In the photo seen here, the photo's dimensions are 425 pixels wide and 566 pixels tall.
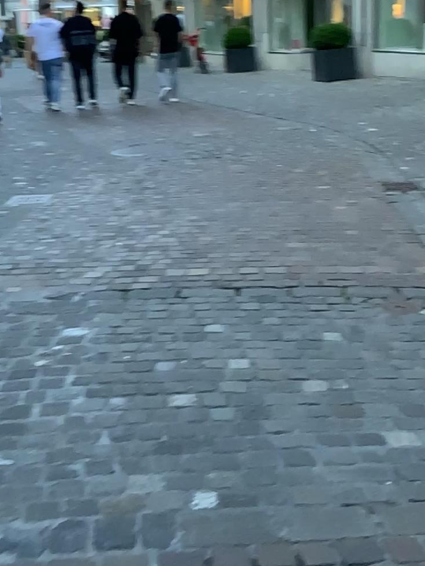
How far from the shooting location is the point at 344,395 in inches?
121

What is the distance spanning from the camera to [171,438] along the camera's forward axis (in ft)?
9.21

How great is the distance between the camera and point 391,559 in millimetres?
2196

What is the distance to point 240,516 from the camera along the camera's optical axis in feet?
7.82

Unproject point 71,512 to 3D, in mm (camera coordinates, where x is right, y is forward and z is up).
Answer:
(-367, 2419, -593)

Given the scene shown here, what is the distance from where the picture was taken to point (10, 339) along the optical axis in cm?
369

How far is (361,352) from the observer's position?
3450 millimetres

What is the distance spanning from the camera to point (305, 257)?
4.75m

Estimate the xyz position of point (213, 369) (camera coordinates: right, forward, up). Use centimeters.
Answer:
(0, 332, -31)

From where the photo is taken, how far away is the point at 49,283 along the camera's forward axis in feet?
14.5

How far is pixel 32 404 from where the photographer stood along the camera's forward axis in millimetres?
3077
